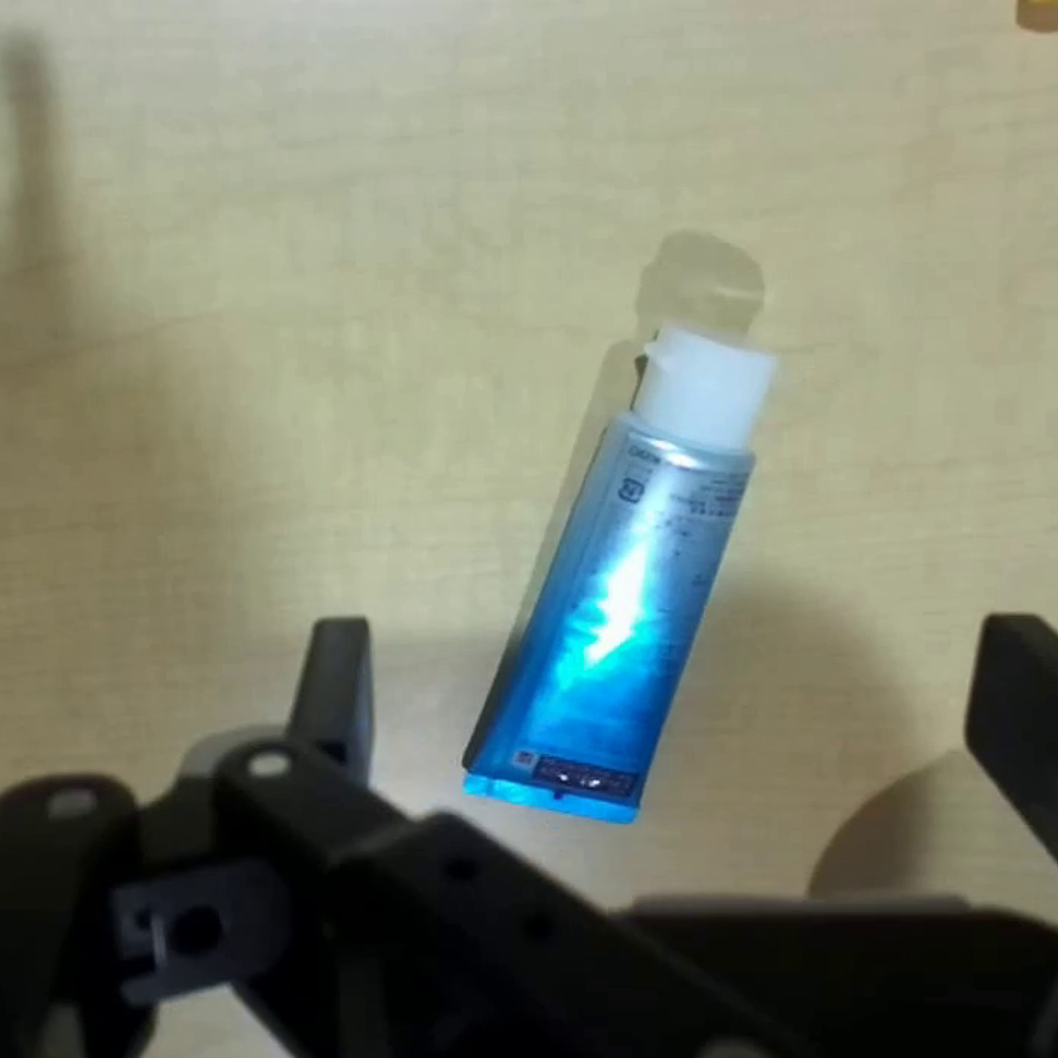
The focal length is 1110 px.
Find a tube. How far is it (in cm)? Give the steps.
Pixel: (573, 719)
Endpoints: (555, 551), (706, 602)
Size in pixels = sqrt((706 - 555)^2 + (602 - 551)^2) = 159 px
Physical size: about 4.3 cm
Distance from the camera = focal length * physical size / size in pixels = 1110 * 4.3 / 159 = 30.0 cm
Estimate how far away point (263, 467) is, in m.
0.31
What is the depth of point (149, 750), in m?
0.33
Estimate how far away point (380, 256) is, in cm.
29.0
